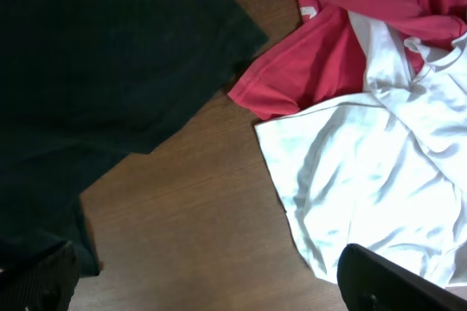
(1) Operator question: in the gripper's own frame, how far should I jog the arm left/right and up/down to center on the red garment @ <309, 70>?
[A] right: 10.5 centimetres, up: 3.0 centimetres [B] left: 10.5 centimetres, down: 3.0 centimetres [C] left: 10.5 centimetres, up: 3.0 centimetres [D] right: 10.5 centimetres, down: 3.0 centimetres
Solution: [A]
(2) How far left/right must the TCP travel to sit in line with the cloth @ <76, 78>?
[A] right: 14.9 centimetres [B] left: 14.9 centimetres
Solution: [B]
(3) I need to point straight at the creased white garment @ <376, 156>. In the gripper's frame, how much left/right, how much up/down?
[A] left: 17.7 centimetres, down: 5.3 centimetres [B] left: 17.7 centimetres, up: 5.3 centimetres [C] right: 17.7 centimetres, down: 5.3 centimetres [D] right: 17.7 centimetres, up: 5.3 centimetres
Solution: [C]
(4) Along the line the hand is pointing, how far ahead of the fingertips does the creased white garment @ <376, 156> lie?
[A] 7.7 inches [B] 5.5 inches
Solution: [A]
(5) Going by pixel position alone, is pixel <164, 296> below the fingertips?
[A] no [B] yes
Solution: [B]
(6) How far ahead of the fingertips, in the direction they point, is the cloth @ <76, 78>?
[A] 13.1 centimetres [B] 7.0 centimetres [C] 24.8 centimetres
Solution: [C]
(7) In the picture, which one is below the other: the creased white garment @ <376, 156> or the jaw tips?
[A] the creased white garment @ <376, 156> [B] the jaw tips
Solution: [B]
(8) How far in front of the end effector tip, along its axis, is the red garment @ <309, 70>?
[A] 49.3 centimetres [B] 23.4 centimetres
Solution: [B]
